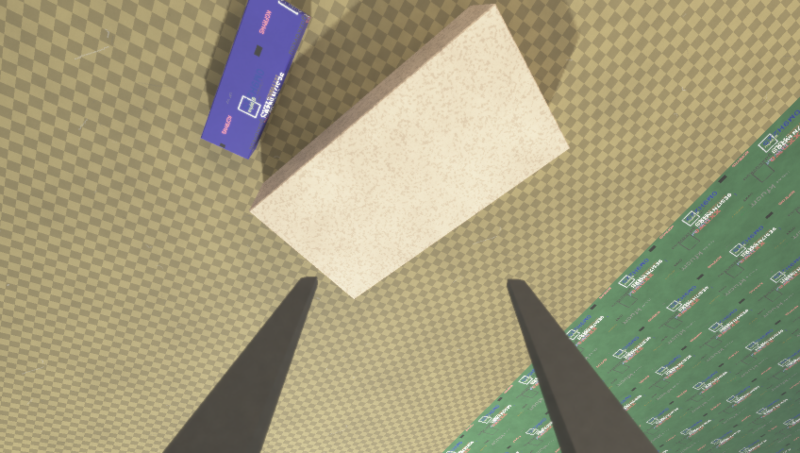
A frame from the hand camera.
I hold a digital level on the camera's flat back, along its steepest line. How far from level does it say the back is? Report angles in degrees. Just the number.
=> 31
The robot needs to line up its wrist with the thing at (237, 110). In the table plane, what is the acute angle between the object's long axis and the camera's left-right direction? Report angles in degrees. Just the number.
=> 59
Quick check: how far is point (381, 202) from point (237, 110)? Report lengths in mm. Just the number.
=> 125
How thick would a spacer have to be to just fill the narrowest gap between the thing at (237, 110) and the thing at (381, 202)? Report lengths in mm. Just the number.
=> 25
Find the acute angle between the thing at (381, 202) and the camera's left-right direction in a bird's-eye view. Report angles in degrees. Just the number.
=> 38
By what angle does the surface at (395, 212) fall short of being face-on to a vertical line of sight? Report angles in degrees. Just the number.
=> 0
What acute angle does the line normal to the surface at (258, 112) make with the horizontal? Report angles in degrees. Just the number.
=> 90
